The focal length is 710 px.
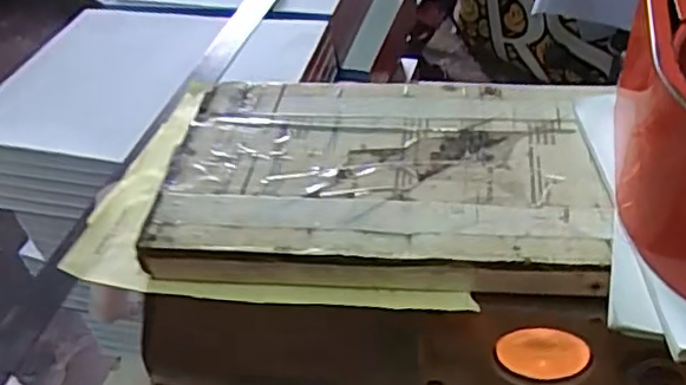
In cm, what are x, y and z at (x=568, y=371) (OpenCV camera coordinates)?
(9.2, 7.3, 28.4)

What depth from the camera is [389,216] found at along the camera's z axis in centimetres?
25.8

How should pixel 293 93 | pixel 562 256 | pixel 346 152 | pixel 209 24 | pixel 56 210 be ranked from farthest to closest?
pixel 209 24, pixel 56 210, pixel 293 93, pixel 346 152, pixel 562 256

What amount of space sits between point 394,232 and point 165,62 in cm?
39.9

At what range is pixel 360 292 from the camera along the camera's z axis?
0.26 m

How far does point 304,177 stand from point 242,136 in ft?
0.13

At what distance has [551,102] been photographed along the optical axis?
0.29 m

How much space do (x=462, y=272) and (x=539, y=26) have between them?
39.43 inches

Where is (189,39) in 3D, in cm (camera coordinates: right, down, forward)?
(-12.3, -12.3, 57.7)

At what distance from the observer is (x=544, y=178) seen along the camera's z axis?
0.861 ft

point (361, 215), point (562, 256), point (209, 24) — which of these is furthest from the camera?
point (209, 24)

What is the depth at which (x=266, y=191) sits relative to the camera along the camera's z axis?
0.898 feet

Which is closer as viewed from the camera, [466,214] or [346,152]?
[466,214]

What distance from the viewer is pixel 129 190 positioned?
1.014 feet

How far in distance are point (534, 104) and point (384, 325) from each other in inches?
4.38

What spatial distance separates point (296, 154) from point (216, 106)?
0.171 feet

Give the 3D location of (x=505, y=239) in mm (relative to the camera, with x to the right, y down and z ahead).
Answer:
(56, 16, 241)

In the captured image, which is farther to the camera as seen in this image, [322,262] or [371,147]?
[371,147]

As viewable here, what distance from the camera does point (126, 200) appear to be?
0.30 m

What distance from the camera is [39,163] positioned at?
44.6 cm

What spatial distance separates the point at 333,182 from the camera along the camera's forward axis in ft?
0.90

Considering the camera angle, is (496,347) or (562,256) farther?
(496,347)

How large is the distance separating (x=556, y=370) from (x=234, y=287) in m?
0.14
